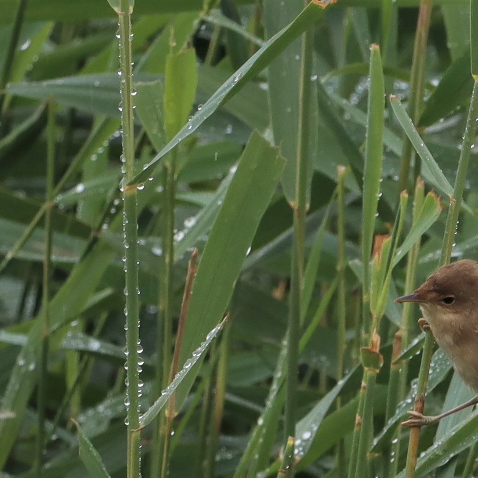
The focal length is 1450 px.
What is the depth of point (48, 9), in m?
0.817
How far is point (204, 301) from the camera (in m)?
0.650
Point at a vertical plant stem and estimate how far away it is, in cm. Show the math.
Location: (339, 278)
Endpoints: (339, 166), (339, 404)
Size in the image = 404 - 166 = 238 px
Real size: about 13.1 cm
Distance from the camera = focal length * real size / size in the image = 1450 * 13.1 / 238 = 79.8 cm
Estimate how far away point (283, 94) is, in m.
0.724
